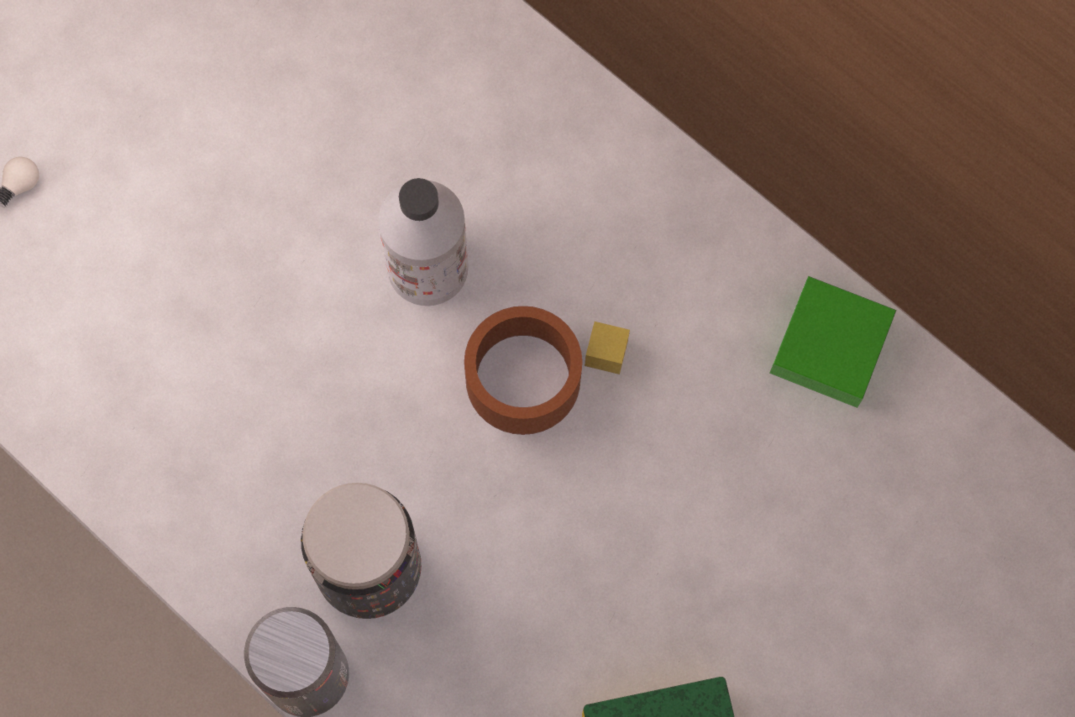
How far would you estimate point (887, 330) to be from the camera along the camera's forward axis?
151.6 cm

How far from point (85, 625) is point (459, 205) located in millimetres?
1129

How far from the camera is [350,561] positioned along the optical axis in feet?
4.44

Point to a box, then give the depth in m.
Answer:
(833,342), 1.513 m

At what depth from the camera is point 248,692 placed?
232.8 centimetres

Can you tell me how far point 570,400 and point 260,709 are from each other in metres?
1.00

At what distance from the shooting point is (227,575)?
1477mm

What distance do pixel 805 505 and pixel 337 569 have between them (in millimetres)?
393

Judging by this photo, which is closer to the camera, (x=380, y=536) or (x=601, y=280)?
(x=380, y=536)

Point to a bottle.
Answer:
(424, 242)

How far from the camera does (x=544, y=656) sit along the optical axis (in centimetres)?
146.0

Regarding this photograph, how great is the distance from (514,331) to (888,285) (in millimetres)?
591

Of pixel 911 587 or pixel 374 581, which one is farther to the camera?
pixel 911 587

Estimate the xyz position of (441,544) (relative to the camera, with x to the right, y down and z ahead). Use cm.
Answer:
(-7.7, 14.9, 148.6)

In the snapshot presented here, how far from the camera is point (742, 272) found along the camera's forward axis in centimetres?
155.9

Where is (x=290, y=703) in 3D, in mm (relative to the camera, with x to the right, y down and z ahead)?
(-182, 254, 1363)

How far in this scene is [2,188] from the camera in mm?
1555

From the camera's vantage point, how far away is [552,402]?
4.833 feet

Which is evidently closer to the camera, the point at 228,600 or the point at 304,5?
the point at 228,600
